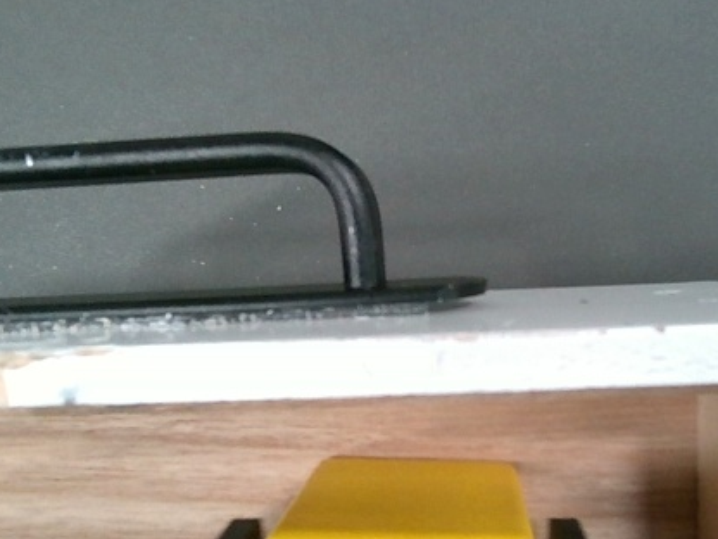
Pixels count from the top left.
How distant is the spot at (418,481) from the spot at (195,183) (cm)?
Roughly 17.6 cm
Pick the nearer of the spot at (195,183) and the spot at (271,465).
The spot at (271,465)
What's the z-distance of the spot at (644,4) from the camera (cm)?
Roughly 25.6 cm
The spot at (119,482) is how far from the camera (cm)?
Roughly 17.4 cm
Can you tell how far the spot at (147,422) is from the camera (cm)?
Roughly 17.2 cm
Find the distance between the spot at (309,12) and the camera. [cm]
Roughly 27.4 cm
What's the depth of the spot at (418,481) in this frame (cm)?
Roughly 15.4 cm
